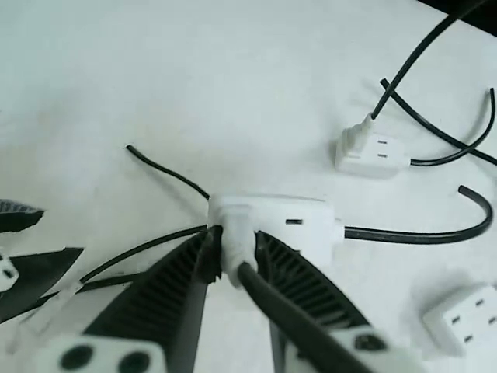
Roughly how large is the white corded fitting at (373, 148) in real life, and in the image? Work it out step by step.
Real size ≈ 4.5 cm
Edges: (340, 170), (392, 137)
Apparent size = √((392 − 340)² + (170 − 137)²) = 62 px
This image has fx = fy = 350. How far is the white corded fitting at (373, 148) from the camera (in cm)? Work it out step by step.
Distance from the camera = focal length × real size / apparent size = 350 × 4.5 / 62 = 25.4 cm
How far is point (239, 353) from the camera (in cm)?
23.4
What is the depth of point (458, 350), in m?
0.224
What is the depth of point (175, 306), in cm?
9.0
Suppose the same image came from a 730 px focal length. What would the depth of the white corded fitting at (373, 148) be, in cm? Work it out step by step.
Distance from the camera = focal length × real size / apparent size = 730 × 4.5 / 62 = 53.0 cm
